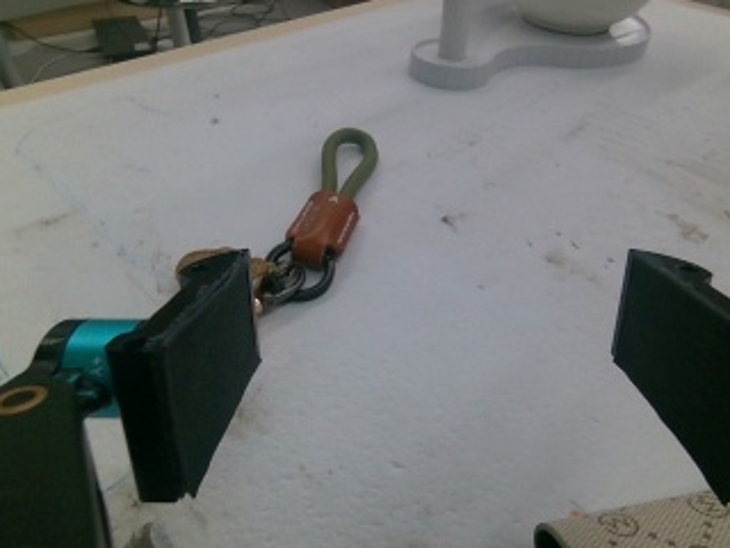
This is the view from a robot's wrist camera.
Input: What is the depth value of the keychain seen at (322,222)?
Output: 20.6 centimeters
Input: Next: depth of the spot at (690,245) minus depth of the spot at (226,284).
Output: 12.8 centimeters
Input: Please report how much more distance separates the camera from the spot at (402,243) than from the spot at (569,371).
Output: 4.8 centimeters
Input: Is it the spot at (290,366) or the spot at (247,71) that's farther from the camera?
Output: The spot at (247,71)
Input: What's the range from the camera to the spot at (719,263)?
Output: 21.2 centimeters
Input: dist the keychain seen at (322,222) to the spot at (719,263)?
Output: 17.7 centimeters
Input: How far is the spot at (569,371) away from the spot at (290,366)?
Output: 9.7 centimeters
